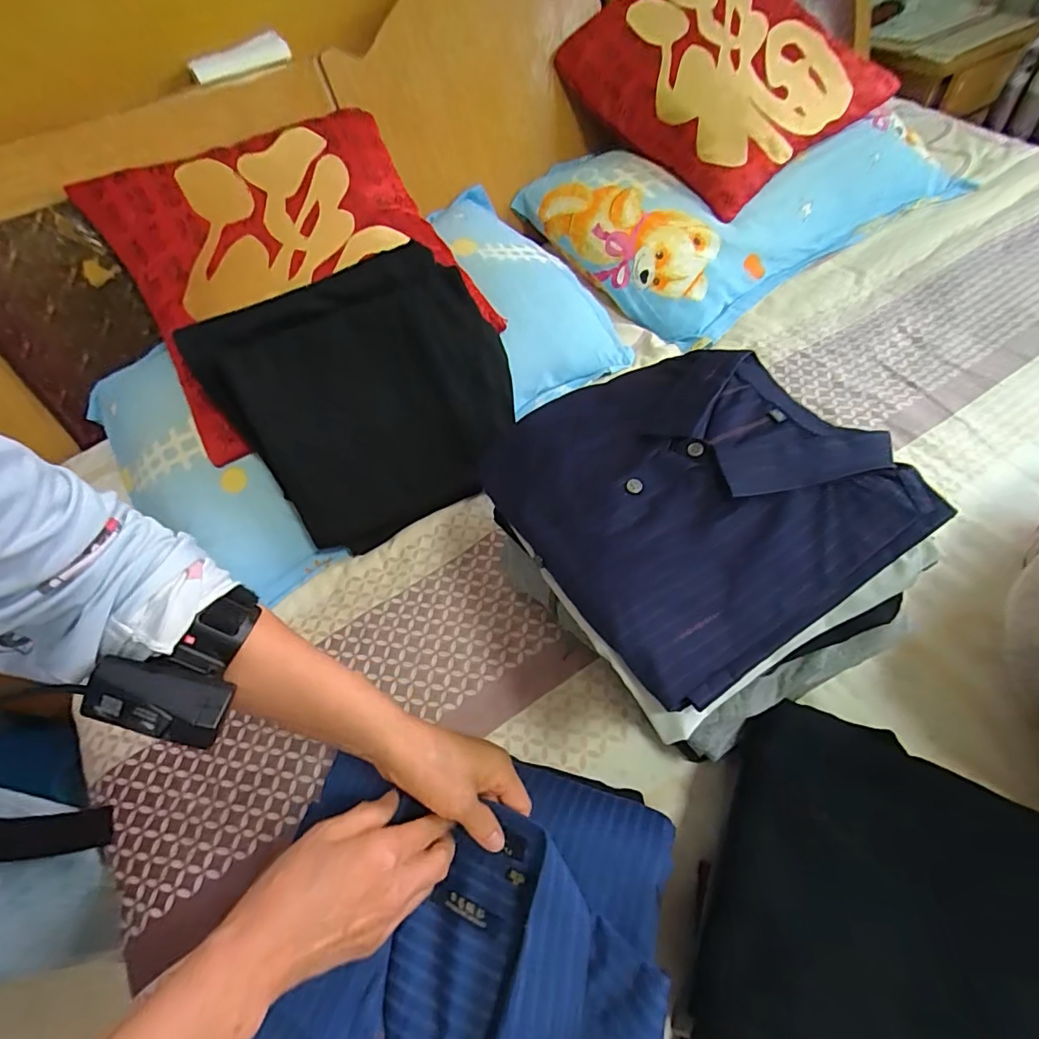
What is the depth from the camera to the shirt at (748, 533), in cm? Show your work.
Edges: (586, 386), (805, 632)
Physical size across the line of sight ≈ 26.1 cm
Apparent size = √((805 - 586)² + (632 - 386)²) = 329 px
Focal length ≈ 530 px
Distance from the camera = focal length × physical size / apparent size = 530 × 26.1 / 329 = 42.0 cm
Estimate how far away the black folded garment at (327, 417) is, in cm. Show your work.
Edges: (251, 451), (490, 324)
Physical size across the line of sight ≈ 32.2 cm
Apparent size = √((490 - 251)² + (451 - 324)²) = 271 px
Distance from the camera = focal length × physical size / apparent size = 530 × 32.2 / 271 = 63.0 cm
